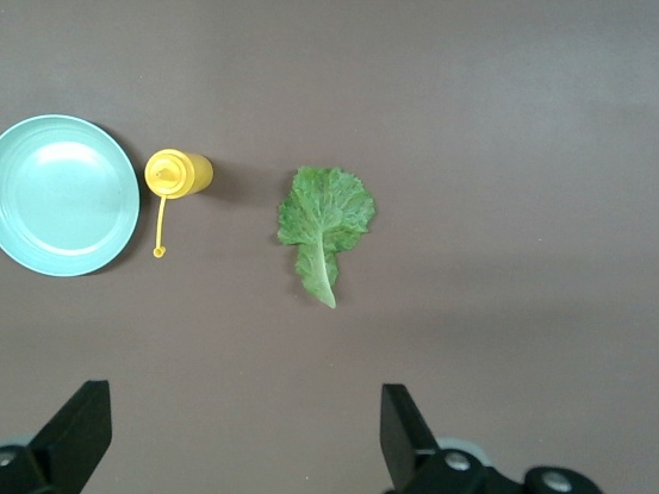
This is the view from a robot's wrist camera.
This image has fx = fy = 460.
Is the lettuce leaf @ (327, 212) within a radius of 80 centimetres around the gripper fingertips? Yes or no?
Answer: Yes.
